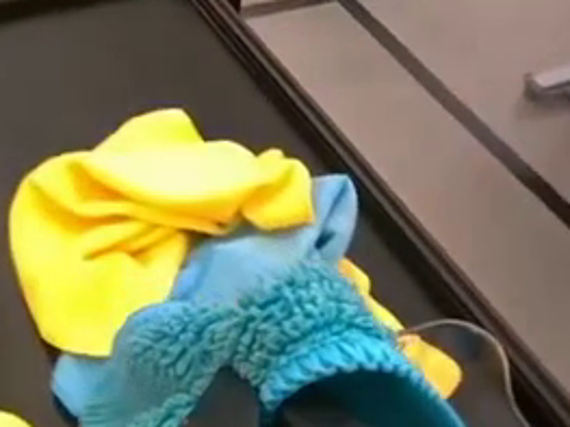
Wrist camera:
The z-distance from the camera to point (419, 167) is 200.4 centimetres.
The depth of point (63, 315) is 48.1 centimetres.
Seen from the camera, point (135, 89) lies further off than point (232, 376) by about 60.6 centimetres.
Point (14, 252) and point (516, 165) sit about 177.9 centimetres from each other.
The estimated depth of point (321, 378) from the camera is 9.6 centimetres.
